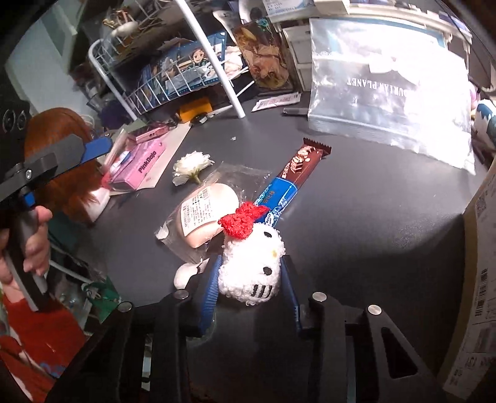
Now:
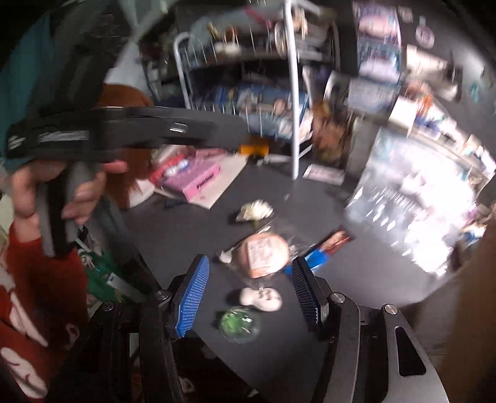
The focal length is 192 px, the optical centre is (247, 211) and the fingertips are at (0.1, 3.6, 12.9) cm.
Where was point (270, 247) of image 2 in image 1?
[207, 197]
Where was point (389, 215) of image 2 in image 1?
[369, 107]
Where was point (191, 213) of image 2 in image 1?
[139, 199]
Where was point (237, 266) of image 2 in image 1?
[178, 239]
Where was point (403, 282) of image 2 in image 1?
[426, 190]
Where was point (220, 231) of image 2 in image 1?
[164, 205]
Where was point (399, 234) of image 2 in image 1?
[393, 125]
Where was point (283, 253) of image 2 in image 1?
[228, 198]
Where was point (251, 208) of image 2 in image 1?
[179, 164]
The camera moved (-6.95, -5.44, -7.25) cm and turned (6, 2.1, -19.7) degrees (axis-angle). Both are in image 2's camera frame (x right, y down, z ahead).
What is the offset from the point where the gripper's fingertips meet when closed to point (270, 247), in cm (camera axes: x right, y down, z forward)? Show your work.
Match in image 1: (207, 197)
Lens distortion: small
Corrected for the turn = (207, 197) rotated by (-6, -2.1, 19.7) degrees = (204, 203)
Shift in x = 204 − 270 = -66 px
Pixels from centre = 204 − 247 = -43 px
Depth = (focal length × move right − pixels from centre × move ahead) / shift = (192 × (-6.95) − (-43) × (-7.25)) / (-66) = (-1334.4 − 311.75) / (-66) = -1646.15 / (-66) = 24.9 cm
Right of the camera = (x − centre x) × depth / focal length = (270 − 247) × 24.9 / 192 = 3.0 cm
Down from the camera = (y − centre y) × depth / focal length = (247 − 211) × 24.9 / 192 = 4.7 cm
Offset = (right, down, depth) − fingertips = (3.0, 4.7, 24.9) − (0.1, 3.6, 12.9) = (2.9, 1.1, 12.0) cm
Is that point where the fingertips would close? no
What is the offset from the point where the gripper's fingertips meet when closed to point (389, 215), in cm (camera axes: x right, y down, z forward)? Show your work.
Match in image 1: (369, 107)
Lens distortion: too large to triangulate
Estimated depth ≈ 24.8 cm
Right of the camera ≈ 23.1 cm
Down from the camera ≈ 0.6 cm
Offset = (right, down, depth) − fingertips = (23.1, 0.6, 24.8) − (0.1, 3.6, 12.9) = (23.0, -3.0, 11.9) cm
Is that point where the fingertips would close? no
